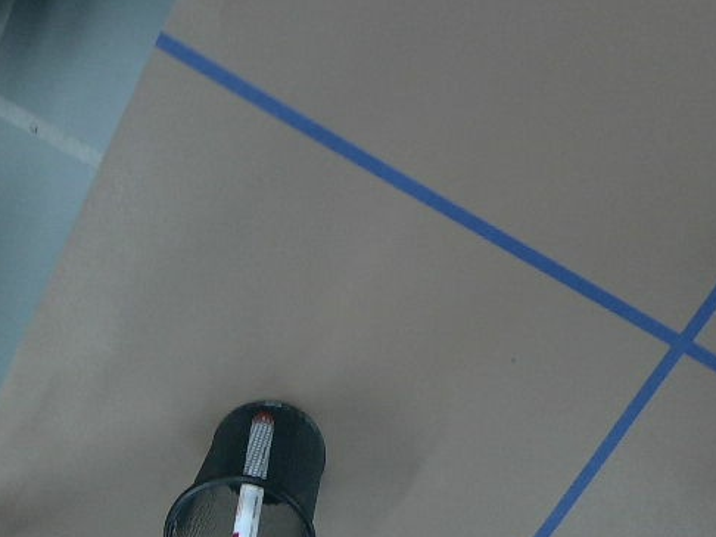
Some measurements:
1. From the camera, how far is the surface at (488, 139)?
43.7 cm
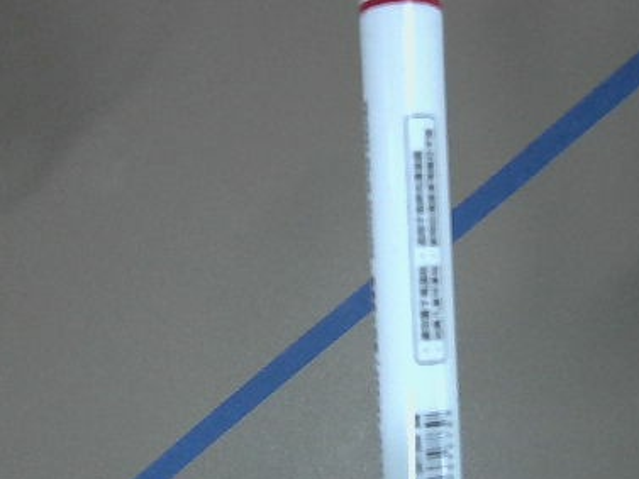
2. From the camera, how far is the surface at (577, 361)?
29.4 cm
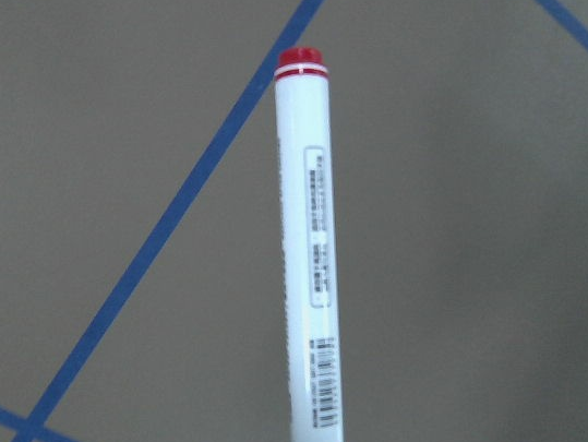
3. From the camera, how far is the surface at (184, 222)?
29.7 cm
